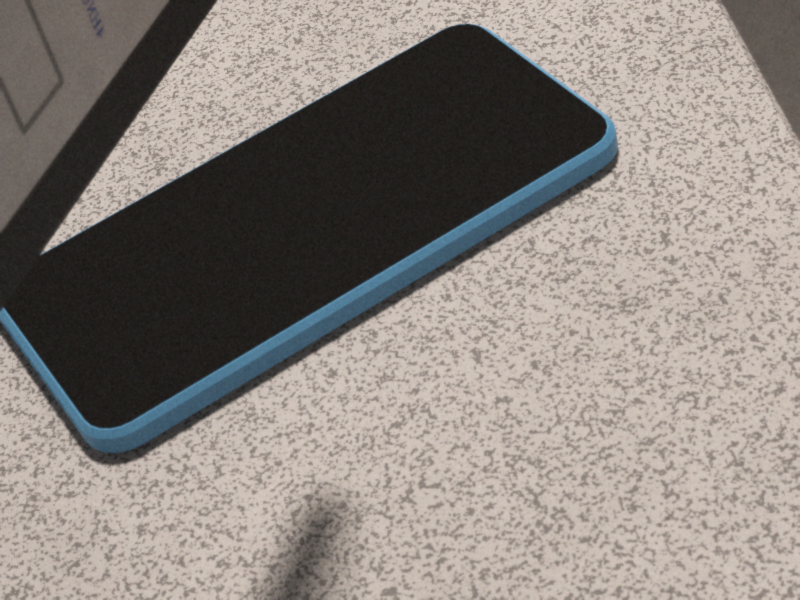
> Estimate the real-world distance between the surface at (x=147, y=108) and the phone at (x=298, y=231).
About 90 millimetres
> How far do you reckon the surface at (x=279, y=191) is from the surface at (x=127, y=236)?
About 42 millimetres
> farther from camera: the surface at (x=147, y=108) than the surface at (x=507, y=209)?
Yes
